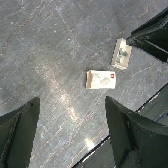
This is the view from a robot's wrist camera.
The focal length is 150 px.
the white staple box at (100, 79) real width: 3.0 cm
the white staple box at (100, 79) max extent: 5.3 cm
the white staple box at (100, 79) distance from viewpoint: 25.3 cm
